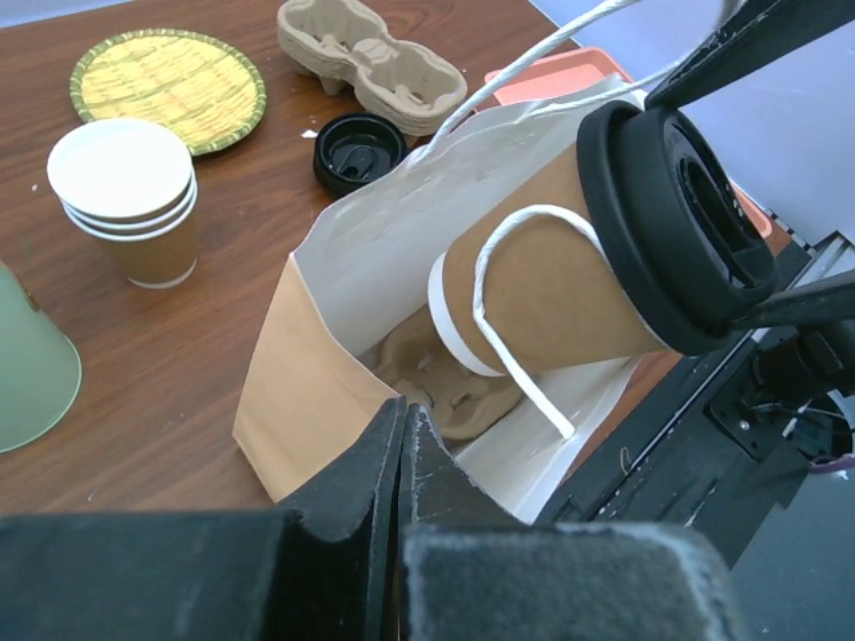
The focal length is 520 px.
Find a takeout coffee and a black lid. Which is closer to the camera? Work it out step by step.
Takeout coffee: pixel (687, 263), depth ≈ 13.9 cm
Black lid: pixel (361, 147), depth ≈ 52.7 cm
Comparison: 13.9 < 52.7
Closer to the camera: takeout coffee
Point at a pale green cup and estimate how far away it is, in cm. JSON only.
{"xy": [40, 361], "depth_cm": 33.7}
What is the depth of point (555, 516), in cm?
44.1
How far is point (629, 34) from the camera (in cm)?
77.7
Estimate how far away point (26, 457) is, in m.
0.364
